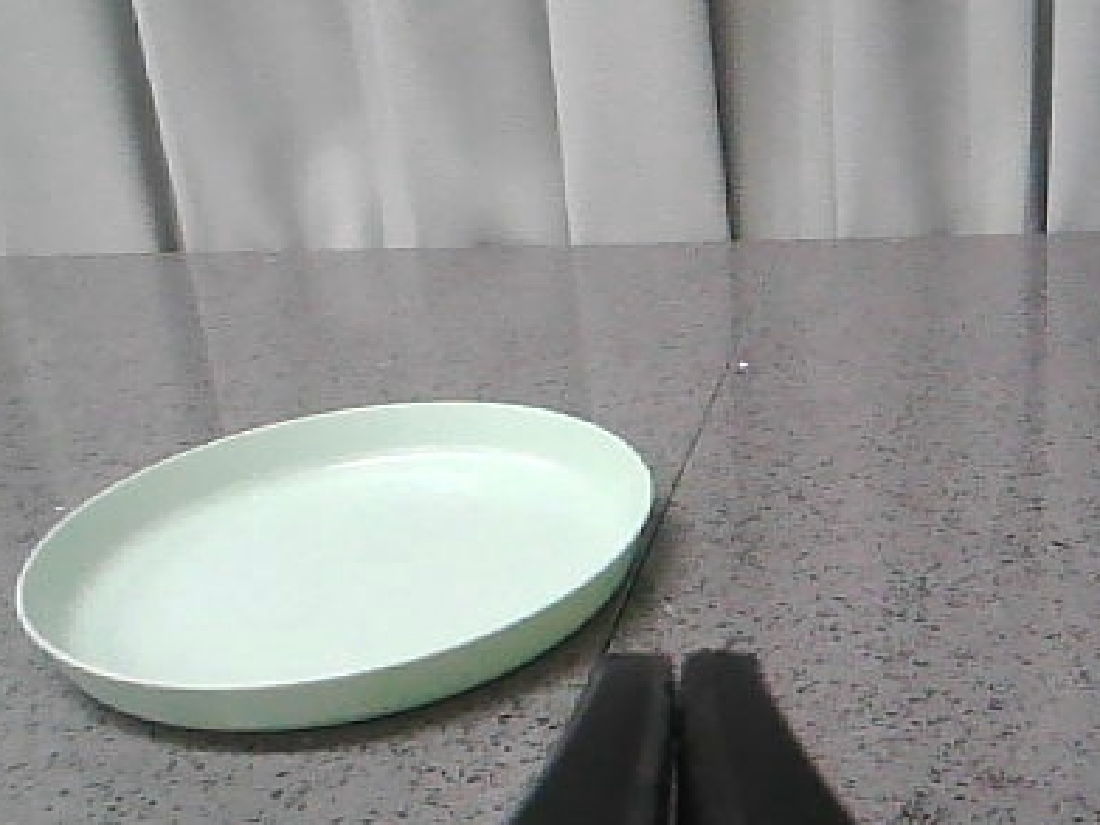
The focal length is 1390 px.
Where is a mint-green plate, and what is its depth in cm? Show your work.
Pixel: (347, 564)
Endpoints: (27, 629), (648, 504)
Span in pixels = sqrt((648 - 27)^2 + (629 - 504)^2) = 633 px
Actual span ≈ 17.4 cm
Depth = focal length * actual span / span in pixels = 1390 * 17.4 / 633 = 38.2 cm
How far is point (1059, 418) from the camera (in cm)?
50.6
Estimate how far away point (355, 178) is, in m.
0.783
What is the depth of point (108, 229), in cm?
82.0
